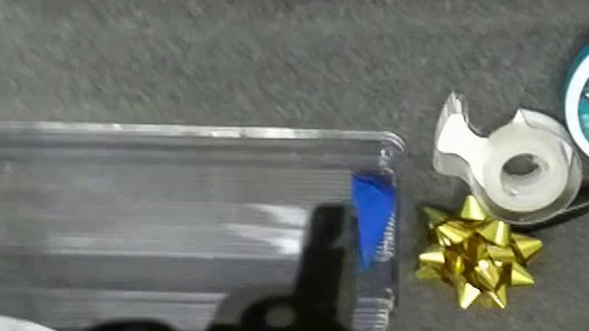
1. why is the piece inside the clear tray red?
it's actually blue, not red.
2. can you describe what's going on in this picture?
a clear plastic tray sits on a grey surface with a blue piece inside it near the right end. to the right of the tray are a roll of clear tape in a dispenser, a shiny gold gift bow and part of a round teal and white object. a dark shadow falls across the tray.
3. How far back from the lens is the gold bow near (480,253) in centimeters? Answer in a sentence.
I'd estimate 45.1cm.
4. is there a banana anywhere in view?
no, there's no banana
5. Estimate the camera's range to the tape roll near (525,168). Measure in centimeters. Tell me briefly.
42.8cm or so.
